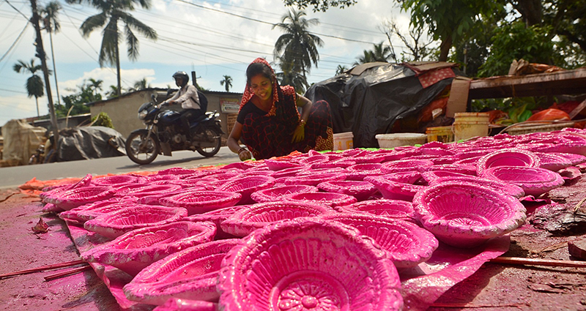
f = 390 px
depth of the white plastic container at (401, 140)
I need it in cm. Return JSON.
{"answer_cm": 316}
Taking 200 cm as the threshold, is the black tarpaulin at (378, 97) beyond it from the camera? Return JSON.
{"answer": true}
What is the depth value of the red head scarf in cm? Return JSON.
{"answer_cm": 263}
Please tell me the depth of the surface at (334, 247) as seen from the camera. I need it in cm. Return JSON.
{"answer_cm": 84}
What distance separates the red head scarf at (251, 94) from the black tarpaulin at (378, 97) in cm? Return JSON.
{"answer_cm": 194}
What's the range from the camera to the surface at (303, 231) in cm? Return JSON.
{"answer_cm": 85}
